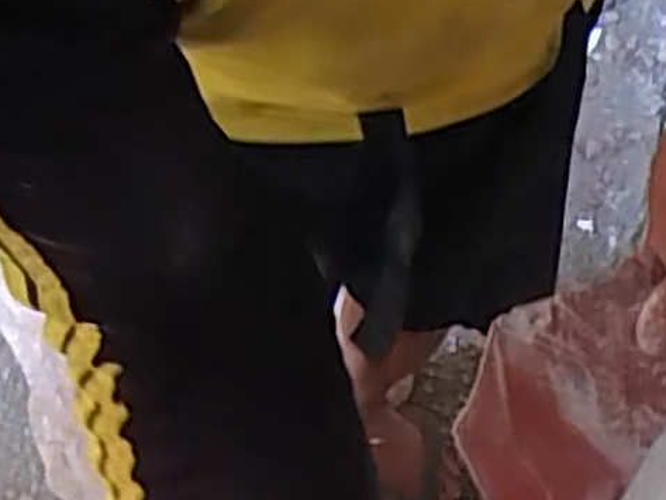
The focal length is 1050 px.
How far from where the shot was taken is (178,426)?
1.252 ft

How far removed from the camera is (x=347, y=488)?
40.0 cm

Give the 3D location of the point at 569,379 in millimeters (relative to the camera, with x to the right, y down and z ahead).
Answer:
(124, 68, 546)

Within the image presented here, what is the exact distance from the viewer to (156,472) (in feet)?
1.248

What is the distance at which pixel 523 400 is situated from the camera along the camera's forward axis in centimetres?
54.5

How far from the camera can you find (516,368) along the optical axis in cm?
55.0

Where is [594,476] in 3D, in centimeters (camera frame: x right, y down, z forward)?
(13.5, 11.7, 53.7)

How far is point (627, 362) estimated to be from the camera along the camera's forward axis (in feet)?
1.790

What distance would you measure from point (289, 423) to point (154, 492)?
5.6cm

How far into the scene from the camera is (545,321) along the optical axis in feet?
1.814

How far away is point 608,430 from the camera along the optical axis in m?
0.539

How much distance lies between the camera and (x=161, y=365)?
0.378 m

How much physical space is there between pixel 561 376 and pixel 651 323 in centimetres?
5.3

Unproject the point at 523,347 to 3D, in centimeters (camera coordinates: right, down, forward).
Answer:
(10.0, 5.2, 55.2)
